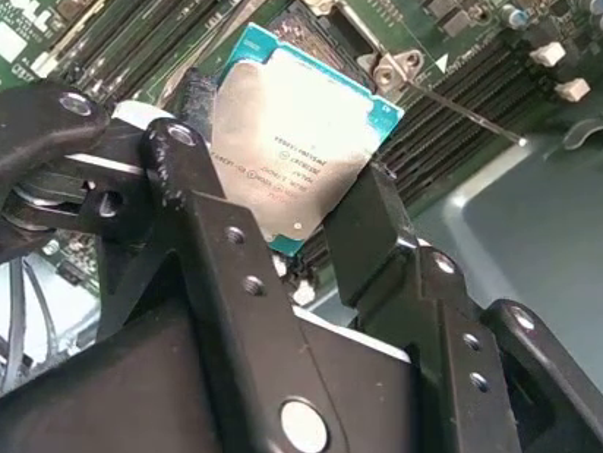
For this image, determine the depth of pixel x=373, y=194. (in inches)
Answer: It's about 5.6 in away.
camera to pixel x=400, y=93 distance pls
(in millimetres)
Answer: Close to 254 mm.
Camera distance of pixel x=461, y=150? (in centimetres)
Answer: Somewhere near 27.3 cm.
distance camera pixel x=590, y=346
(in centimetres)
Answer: Pixel x=590, y=346 sits about 19.5 cm away.
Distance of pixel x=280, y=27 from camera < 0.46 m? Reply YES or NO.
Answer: YES
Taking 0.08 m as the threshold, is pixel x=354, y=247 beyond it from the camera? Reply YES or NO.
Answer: YES
